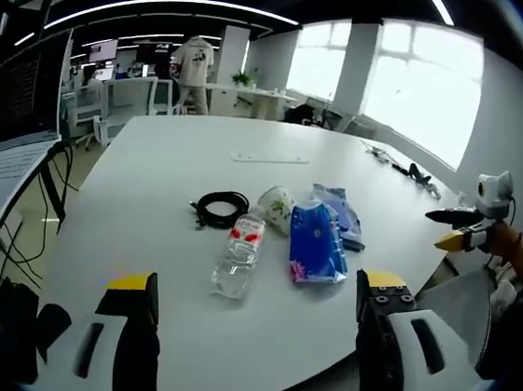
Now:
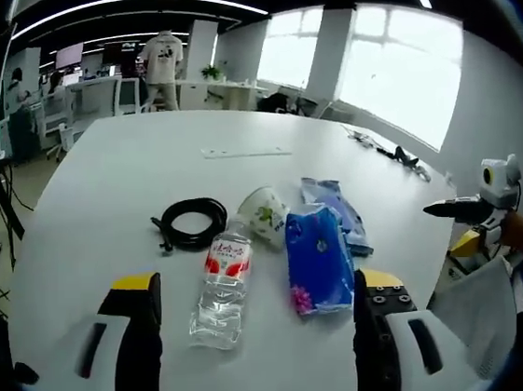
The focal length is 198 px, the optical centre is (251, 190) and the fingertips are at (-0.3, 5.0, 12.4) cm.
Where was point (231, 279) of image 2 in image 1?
[248, 244]
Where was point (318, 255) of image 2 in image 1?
[314, 239]
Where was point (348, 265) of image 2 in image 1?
[338, 252]
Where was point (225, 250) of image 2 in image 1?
[245, 225]
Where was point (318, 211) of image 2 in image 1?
[316, 207]
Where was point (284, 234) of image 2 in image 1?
[290, 221]
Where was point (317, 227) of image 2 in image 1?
[315, 219]
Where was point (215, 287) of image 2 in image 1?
[233, 254]
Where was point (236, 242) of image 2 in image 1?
[254, 221]
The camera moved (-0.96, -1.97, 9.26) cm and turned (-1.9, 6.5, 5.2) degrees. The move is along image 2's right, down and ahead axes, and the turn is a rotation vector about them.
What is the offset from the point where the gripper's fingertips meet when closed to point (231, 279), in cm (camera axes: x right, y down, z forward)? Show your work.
Same point in image 1: (248, 244)
Lens distortion: too large to triangulate
Depth ≈ 17.7 cm
Right of the camera ≈ -1.9 cm
Down from the camera ≈ 8.6 cm
From the fingertips = (right, down, depth) − fingertips = (-1.9, 8.6, 17.7) − (-0.3, 5.0, 12.4) = (-1.6, 3.6, 5.3) cm
Between the fingers? no
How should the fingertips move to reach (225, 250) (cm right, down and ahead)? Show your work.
Same point in image 1: (245, 225)
Lens distortion: too large to triangulate
Depth ≈ 20.6 cm
Right of the camera ≈ -2.8 cm
Down from the camera ≈ 6.5 cm
From the fingertips = (right, down, depth) − fingertips = (-2.8, 6.5, 20.6) − (-0.3, 5.0, 12.4) = (-2.5, 1.5, 8.2) cm
Between the fingers? no
